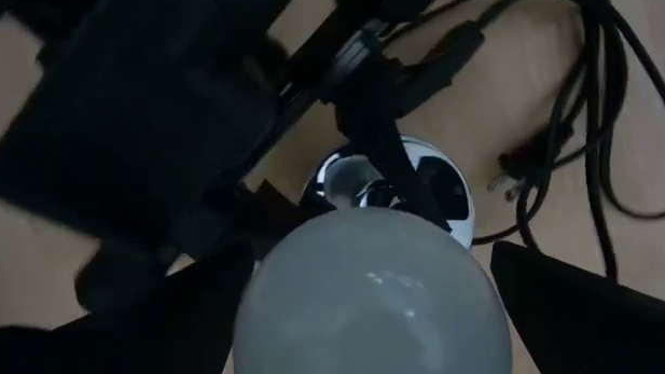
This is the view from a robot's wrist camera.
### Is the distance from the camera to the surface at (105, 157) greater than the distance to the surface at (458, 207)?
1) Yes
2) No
2) No

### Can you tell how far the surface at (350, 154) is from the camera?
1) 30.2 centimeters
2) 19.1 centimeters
2) 19.1 centimeters

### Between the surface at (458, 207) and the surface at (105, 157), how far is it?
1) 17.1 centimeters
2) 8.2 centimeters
1) 17.1 centimeters

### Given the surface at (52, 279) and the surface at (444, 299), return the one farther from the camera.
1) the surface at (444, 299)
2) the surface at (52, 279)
2) the surface at (52, 279)

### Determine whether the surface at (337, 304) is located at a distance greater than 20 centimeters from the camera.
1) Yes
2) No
2) No

